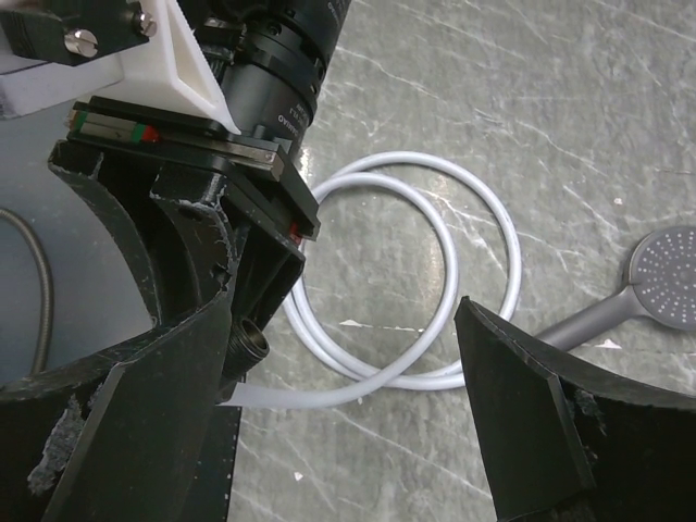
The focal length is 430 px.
Operator: What's the distance from my viewpoint to the spot at [429, 419]? Use a full sentence.
Robot: The distance from the camera to the spot at [429, 419] is 48.1 cm.
Operator: Where along the depth axis is the spot at [505, 505], counting from the camera? Use a full sentence.
Robot: From the look of it, the spot at [505, 505] is 10.2 cm from the camera.
Operator: Which one is closer up, the spot at [654, 152] or the spot at [213, 504]? Use a full sentence.
Robot: Of the spot at [654, 152] and the spot at [213, 504], the shallower in depth is the spot at [213, 504].
Operator: distance from camera to the spot at [610, 174]? Tell me briefly.
Robot: The depth of the spot at [610, 174] is 53.4 cm.
Operator: How distant is the spot at [610, 174] from the spot at [654, 152]? Use a full sentence.
Robot: The segment joining the spot at [654, 152] and the spot at [610, 174] has a length of 6.6 cm.
Operator: What distance separates the spot at [462, 479] from the camera? Use a full sentence.
Robot: The spot at [462, 479] lies at roughly 46.8 cm from the camera.
